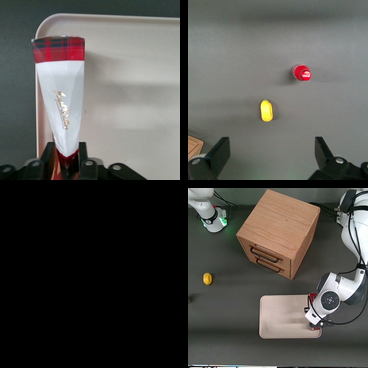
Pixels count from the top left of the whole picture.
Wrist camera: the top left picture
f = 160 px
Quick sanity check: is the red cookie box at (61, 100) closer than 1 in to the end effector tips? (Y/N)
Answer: N.
